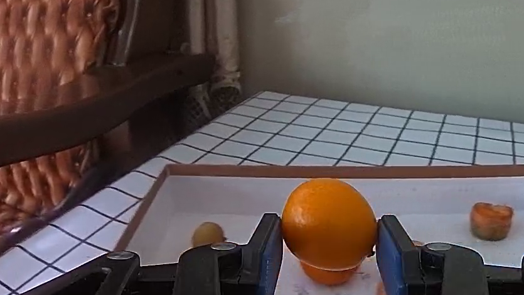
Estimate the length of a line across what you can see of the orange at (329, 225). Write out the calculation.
Real size ≈ 2.9 cm
Endpoints: (329, 178), (329, 270)
Size in pixels = 270 − 178 = 92 px
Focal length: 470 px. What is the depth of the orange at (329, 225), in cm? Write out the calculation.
Depth = focal length × real size / size in pixels = 470 × 2.9 / 92 = 14.8 cm
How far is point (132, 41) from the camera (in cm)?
60.0
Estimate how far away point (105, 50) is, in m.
0.60
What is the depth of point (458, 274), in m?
0.09
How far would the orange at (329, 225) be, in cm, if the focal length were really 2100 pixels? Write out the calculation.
Depth = focal length × real size / size in pixels = 2100 × 2.9 / 92 = 66.2 cm
